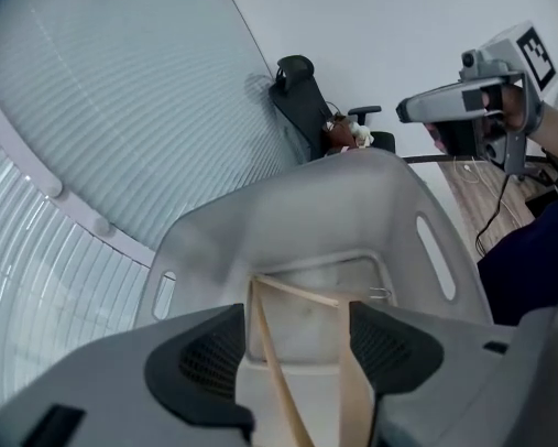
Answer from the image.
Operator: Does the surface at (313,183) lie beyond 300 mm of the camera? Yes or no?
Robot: no
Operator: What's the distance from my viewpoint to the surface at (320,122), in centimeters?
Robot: 96.1 cm
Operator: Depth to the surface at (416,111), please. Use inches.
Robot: 3.9 in
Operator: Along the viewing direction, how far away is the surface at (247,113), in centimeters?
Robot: 62.5 cm
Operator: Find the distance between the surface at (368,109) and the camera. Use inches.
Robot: 36.2 in
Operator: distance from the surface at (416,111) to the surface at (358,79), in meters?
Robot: 1.214 m
